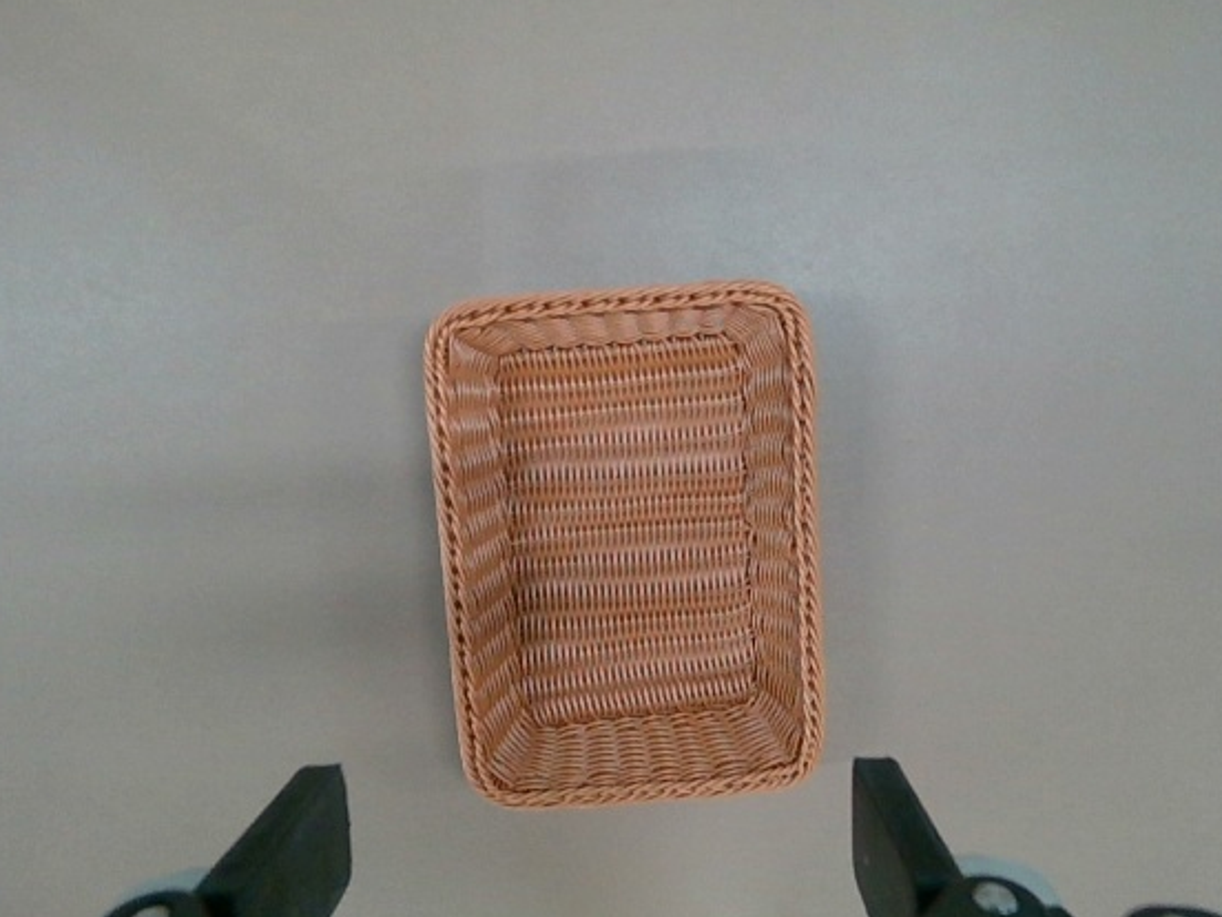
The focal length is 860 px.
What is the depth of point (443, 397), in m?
0.54
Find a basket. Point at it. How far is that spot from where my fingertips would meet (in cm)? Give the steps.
Where the fingertips would meet: at (601, 776), depth ≈ 16.4 cm
Basket: at (625, 433), depth ≈ 59.0 cm
Forward = object depth − fingertip depth = 59.0 − 16.4 = 42.6 cm
Right of the fingertips ≈ -1.2 cm
Down from the fingertips ≈ -8.1 cm
Straight-line distance = √(forward² + right² + down²) = √(42.6² + (-1.2)² + (-8.1)²) = 43.4 cm
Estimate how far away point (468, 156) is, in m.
0.57
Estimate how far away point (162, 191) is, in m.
0.57
